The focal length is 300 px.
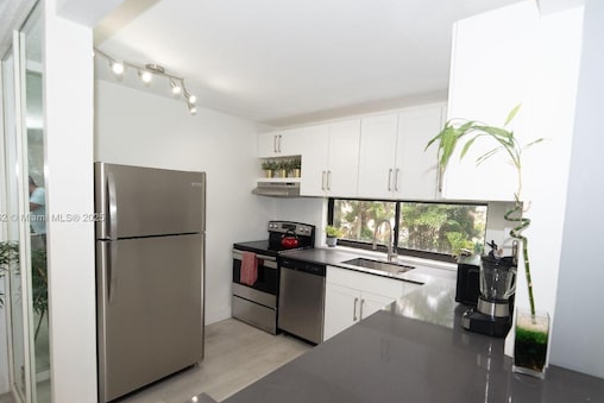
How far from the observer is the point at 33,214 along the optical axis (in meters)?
1.66

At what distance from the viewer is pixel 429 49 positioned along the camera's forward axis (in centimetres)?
176

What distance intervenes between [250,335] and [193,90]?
2.46 m

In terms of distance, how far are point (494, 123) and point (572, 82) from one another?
0.77 ft

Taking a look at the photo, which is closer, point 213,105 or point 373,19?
point 373,19

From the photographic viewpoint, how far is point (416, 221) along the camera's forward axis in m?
3.01

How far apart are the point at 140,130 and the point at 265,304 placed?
208cm

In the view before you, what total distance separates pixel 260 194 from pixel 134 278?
69.1 inches

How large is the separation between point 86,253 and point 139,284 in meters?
0.84

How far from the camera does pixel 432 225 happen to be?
2908mm

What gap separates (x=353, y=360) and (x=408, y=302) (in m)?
0.74

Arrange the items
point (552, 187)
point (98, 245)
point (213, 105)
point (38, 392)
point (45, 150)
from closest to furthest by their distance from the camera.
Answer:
point (552, 187), point (45, 150), point (38, 392), point (98, 245), point (213, 105)

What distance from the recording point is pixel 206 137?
3.42m

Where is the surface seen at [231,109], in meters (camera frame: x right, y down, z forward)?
(-0.73, -0.97, 3.42)

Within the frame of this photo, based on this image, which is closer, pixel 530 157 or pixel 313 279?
pixel 530 157

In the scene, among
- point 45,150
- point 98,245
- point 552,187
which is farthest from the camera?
point 98,245

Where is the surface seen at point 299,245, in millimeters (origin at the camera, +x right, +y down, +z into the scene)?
(-11, 521, 3527)

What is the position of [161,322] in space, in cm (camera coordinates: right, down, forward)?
(-104, 92, 236)

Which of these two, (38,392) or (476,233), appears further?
(476,233)

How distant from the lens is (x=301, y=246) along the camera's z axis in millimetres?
3535

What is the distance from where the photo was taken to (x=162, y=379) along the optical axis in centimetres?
248

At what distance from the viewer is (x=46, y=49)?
138 cm

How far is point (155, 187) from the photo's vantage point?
90.6 inches
